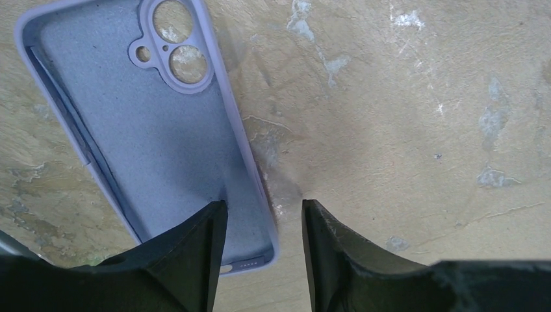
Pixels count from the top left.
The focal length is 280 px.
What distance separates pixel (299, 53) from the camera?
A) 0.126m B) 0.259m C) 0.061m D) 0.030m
A)
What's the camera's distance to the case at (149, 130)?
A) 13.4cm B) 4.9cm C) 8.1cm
A)
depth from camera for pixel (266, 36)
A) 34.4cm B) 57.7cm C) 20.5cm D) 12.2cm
D)
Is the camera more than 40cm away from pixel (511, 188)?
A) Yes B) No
B)
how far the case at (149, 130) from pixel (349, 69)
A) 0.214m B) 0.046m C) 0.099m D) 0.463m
C)
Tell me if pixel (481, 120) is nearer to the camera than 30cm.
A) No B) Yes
B)
